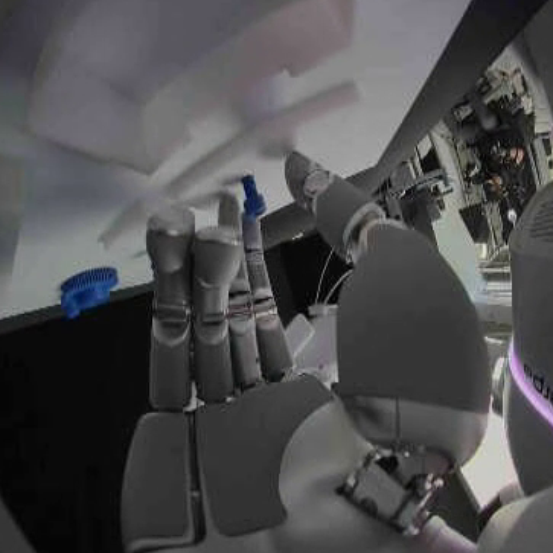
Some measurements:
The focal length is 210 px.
Estimate how far from the lens the spot at pixel (x=131, y=264) is. [cm] Tell me briefly.
19.6 cm from the camera.
Is it the spot at pixel (x=325, y=76) or the spot at pixel (x=459, y=246) that's closer to the camera? Answer in a sentence.
The spot at pixel (x=325, y=76) is nearer the lens.
Compute the norm of the vector from the spot at pixel (x=459, y=246) to the spot at pixel (x=404, y=78). [cm] Answer in a sentence.
I get 320.1 cm.
